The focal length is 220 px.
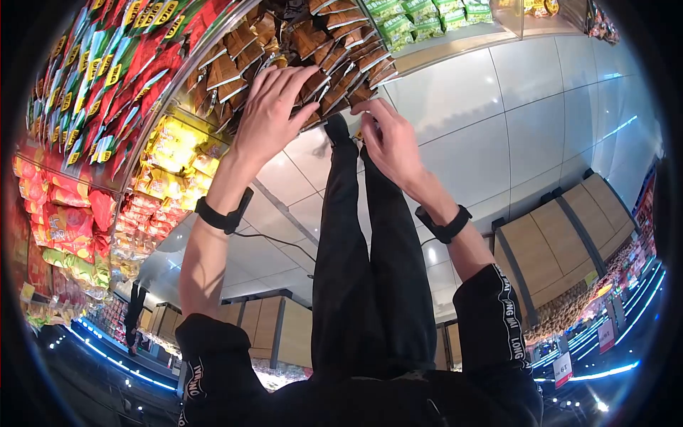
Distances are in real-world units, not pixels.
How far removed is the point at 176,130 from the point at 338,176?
65.8cm

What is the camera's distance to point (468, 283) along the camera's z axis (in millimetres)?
311

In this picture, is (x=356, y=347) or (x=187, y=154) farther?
(x=356, y=347)

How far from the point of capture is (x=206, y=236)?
0.253 metres

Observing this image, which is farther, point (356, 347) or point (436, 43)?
point (356, 347)

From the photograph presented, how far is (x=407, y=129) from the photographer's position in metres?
0.271

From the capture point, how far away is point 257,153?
0.255 m

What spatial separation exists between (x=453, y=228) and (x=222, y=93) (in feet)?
1.351

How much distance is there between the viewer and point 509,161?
1.055 meters

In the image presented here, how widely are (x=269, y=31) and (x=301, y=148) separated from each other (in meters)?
0.868

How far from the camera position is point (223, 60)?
0.231m

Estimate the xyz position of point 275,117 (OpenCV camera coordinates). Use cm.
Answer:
(-7.7, -11.7, 24.1)

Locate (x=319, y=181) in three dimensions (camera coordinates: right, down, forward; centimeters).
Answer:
(-11.2, -18.3, 124.7)

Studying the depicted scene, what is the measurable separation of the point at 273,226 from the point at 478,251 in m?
1.426

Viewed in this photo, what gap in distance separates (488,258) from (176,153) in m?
0.597

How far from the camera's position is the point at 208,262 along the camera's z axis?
0.257m

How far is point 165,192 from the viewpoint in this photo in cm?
36.7

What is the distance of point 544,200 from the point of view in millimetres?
1259

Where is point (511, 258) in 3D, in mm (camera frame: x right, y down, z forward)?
(1233, 326, 1166)

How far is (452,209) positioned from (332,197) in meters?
0.535
